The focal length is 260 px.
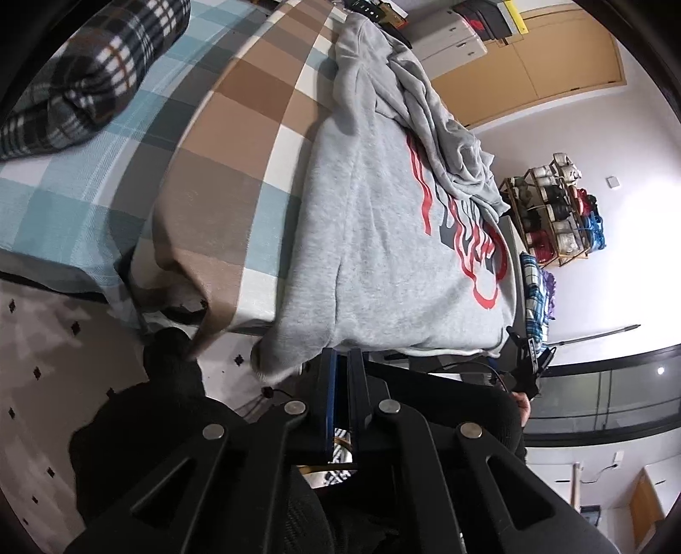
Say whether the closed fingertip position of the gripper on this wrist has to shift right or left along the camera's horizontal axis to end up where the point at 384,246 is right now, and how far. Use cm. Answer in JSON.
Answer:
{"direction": "right", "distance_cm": 3.8}

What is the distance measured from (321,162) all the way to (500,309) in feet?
1.501

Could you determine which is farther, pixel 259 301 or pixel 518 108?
pixel 518 108

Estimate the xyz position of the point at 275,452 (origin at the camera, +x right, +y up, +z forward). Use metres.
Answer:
(-0.019, -0.046, 0.064)

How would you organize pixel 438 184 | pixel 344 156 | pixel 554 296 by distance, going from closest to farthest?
pixel 344 156 → pixel 438 184 → pixel 554 296

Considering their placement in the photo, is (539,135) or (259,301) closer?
(259,301)

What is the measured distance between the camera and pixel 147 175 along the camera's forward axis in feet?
0.547

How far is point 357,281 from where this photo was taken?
198 millimetres

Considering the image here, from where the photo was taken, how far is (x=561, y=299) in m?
1.243

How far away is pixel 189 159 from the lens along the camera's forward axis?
123 mm

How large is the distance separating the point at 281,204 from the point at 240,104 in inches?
3.56

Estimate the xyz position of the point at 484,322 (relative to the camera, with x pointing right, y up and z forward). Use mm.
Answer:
(241, -52, 392)

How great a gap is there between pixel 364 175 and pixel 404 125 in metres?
0.167

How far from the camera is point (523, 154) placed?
1529 millimetres

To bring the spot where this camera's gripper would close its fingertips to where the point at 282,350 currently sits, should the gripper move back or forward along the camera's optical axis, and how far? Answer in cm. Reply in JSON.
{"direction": "forward", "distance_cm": 2.8}

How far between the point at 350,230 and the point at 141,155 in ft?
0.674

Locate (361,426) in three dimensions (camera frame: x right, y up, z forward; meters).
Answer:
(0.007, -0.045, 0.079)

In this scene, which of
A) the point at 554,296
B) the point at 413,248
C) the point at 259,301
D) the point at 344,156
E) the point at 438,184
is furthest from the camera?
the point at 554,296

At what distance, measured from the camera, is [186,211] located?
122 millimetres

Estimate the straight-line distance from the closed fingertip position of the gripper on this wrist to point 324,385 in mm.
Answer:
31

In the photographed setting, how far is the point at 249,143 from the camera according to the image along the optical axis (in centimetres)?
15.4

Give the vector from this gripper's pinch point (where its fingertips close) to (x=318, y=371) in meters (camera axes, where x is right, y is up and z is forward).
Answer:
(-0.009, 0.000, -0.021)

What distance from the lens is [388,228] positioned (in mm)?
234

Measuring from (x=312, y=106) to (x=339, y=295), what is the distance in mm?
181

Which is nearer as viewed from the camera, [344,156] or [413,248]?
[344,156]

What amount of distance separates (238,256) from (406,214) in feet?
0.618

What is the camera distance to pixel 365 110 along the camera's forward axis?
8.73 inches
